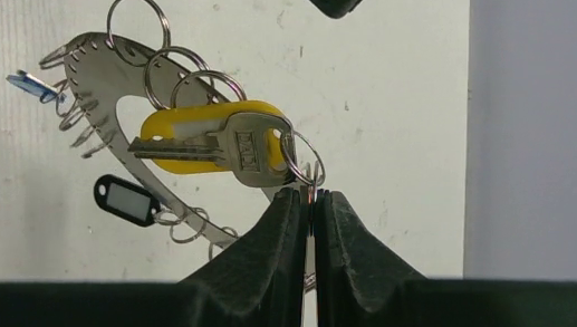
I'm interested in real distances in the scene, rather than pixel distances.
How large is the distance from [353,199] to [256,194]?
14.6 cm

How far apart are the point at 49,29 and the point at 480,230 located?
0.684m

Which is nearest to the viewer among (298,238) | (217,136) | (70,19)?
(298,238)

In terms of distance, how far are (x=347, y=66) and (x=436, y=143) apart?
0.715ft

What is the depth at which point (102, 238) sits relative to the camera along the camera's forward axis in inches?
15.59

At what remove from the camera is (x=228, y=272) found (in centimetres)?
8.3

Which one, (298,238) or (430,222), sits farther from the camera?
(430,222)

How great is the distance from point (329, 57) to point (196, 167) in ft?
1.371

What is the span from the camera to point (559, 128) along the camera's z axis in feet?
2.238

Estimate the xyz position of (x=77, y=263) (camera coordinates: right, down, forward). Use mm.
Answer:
(-161, 76, 385)

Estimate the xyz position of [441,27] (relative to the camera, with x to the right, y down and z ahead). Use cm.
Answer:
(22.6, -20.1, 69.2)

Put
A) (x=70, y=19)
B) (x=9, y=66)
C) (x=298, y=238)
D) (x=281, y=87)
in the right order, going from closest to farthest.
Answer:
(x=298, y=238)
(x=9, y=66)
(x=70, y=19)
(x=281, y=87)

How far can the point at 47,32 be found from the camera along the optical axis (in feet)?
1.172

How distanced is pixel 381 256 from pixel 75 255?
348 millimetres

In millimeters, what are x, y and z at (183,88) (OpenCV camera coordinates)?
(-34, -24, 158)

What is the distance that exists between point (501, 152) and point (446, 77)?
158 millimetres

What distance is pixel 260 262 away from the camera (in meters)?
0.088

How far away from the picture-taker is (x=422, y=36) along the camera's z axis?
0.660 m

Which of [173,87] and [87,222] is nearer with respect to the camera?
[173,87]

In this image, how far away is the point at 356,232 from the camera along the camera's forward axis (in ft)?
0.335

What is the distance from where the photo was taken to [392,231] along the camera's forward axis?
0.642 meters

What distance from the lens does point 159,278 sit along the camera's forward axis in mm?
430

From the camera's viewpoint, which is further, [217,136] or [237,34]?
[237,34]
